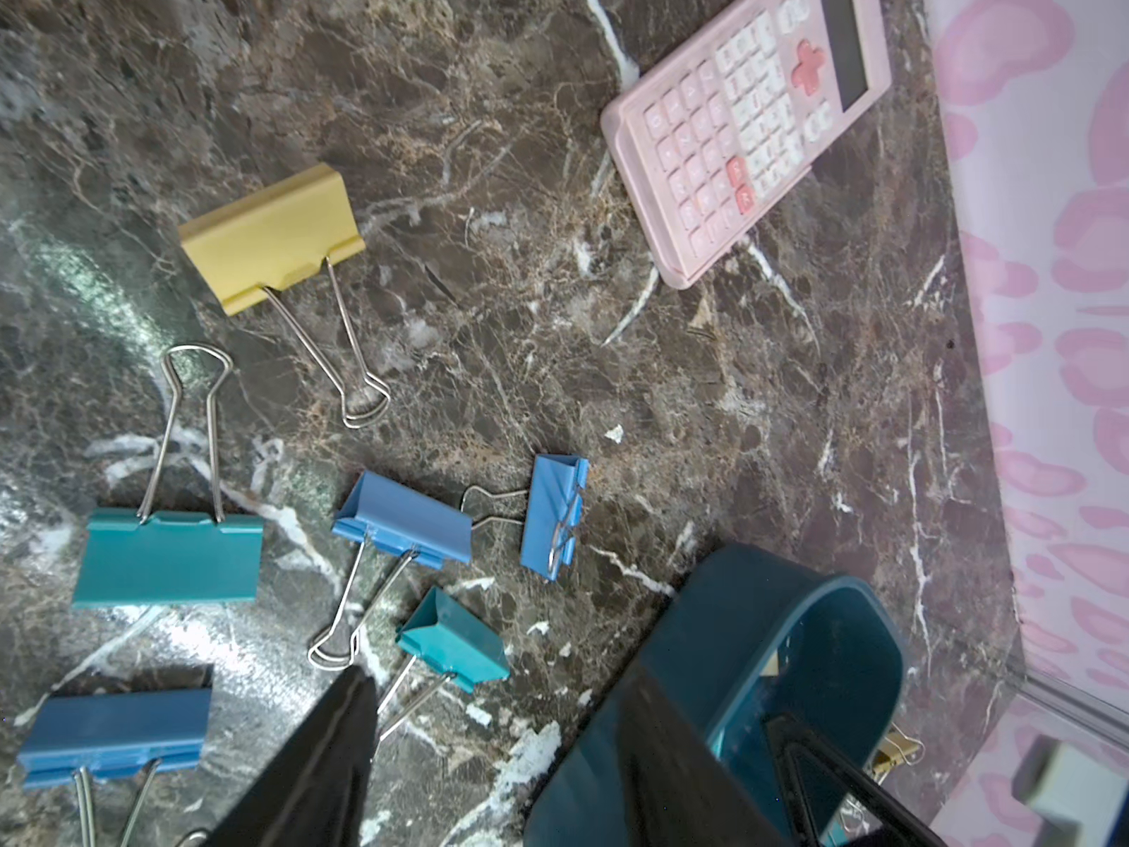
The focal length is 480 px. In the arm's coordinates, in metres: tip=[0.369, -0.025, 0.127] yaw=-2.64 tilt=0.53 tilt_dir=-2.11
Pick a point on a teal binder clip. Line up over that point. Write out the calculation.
Teal binder clip: at (155, 557)
Where the gripper would land: (384, 523)
Offset right in the image ≈ -0.071 m
Offset up in the image ≈ -0.003 m
Image right, in the arm's axes = (cos(yaw), sin(yaw)) = (cos(-2.64), sin(-2.64)) = (-0.877, -0.481)
Image up, in the arm's axes = (-sin(yaw), cos(yaw)) = (0.481, -0.877)
Move = offset right · image right + offset up · image up = -0.071 · (-0.877, -0.481) + (-0.003) · (0.481, -0.877) = (0.061, 0.037) m
Goal = tip + move = (0.369, -0.025) + (0.061, 0.037) = (0.430, 0.012) m
Length of the move = √(0.061² + 0.037²) = 0.071 m
Already lined up (within 0.02 m)? 0.071 ≥ 0.02, so no
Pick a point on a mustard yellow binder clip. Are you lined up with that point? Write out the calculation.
Mustard yellow binder clip: at (282, 233)
Where the gripper would land: (384, 523)
Offset right in the image ≈ -0.026 m
Offset up in the image ≈ 0.093 m
Image right, in the arm's axes = (cos(yaw), sin(yaw)) = (cos(-2.64), sin(-2.64)) = (-0.877, -0.481)
Image up, in the arm's axes = (-sin(yaw), cos(yaw)) = (0.481, -0.877)
Move = offset right · image right + offset up · image up = -0.026 · (-0.877, -0.481) + 0.093 · (0.481, -0.877) = (0.068, -0.069) m
Goal = tip + move = (0.369, -0.025) + (0.068, -0.069) = (0.437, -0.094) m
Length of the move = √(0.068² + (-0.069)²) = 0.097 m
Lined up (within 0.02 m)? 0.097 ≥ 0.02, so no
